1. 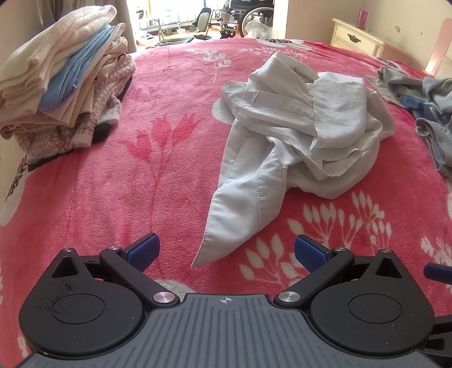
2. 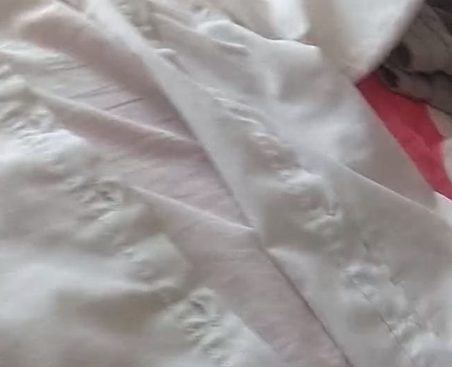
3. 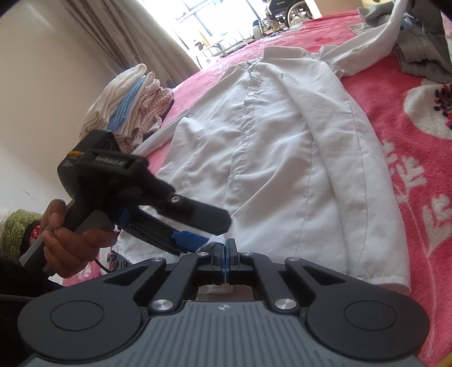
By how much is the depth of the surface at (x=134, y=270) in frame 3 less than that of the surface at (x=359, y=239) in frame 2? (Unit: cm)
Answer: 18.8
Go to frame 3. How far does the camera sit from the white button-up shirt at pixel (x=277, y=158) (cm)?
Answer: 23.8
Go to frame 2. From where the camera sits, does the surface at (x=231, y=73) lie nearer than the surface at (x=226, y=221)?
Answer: no
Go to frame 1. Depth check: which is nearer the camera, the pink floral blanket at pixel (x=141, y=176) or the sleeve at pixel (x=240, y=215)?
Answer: sleeve
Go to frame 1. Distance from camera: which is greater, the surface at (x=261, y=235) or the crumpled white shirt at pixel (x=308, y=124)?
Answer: crumpled white shirt at pixel (x=308, y=124)
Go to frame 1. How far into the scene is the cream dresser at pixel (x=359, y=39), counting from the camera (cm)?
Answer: 97.7
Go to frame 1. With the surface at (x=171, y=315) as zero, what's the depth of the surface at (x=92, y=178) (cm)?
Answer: 21.0
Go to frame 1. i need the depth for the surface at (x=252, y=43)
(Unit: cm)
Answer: 58.6
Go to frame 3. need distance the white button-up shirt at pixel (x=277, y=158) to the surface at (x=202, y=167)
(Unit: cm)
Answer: 12.5
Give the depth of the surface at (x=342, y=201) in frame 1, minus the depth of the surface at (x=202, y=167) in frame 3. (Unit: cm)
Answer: -8.1
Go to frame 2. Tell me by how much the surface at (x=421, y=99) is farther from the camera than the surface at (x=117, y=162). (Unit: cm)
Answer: 18.5
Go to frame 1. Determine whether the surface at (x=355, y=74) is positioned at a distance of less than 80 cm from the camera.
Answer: yes
